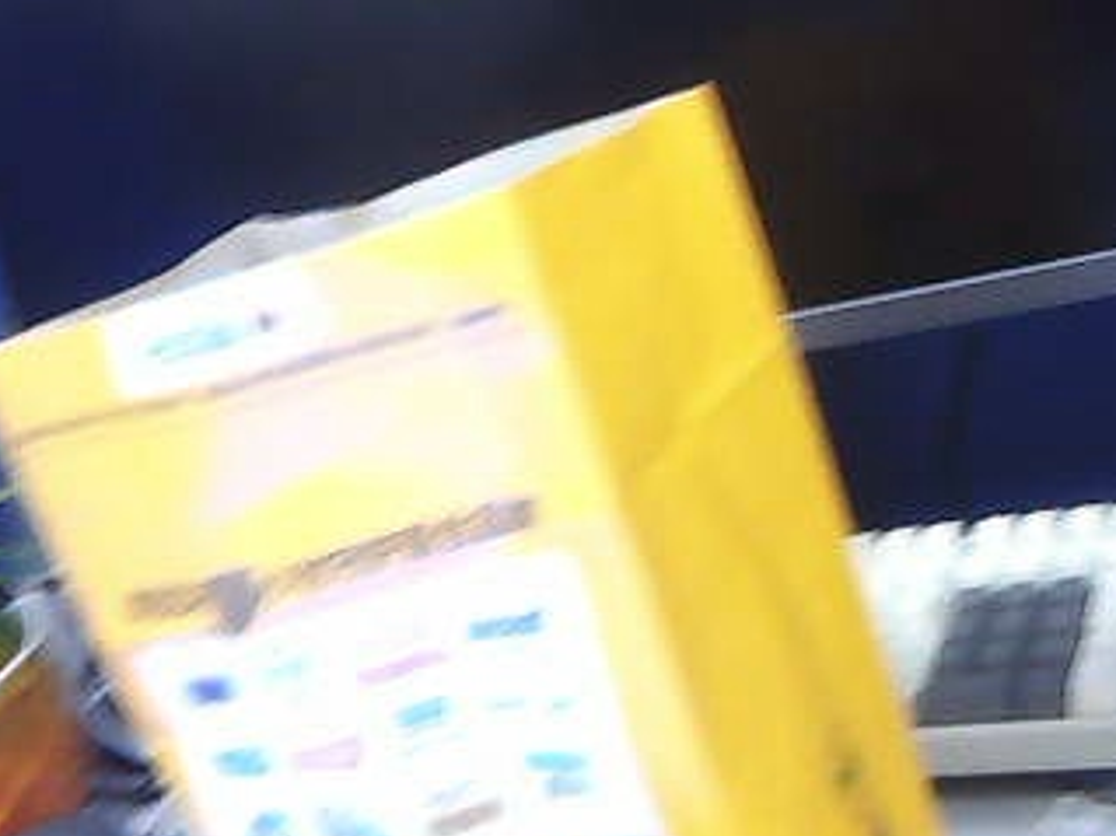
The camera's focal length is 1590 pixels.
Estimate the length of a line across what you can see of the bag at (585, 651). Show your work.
Actual size ≈ 17.4 cm
Opposite edges: (170, 777), (846, 573)
Size in the image = √((846 - 170)² + (777 - 573)²) = 706 px
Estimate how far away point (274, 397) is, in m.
0.345
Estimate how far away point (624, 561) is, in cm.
33.4
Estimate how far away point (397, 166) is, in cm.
66.3
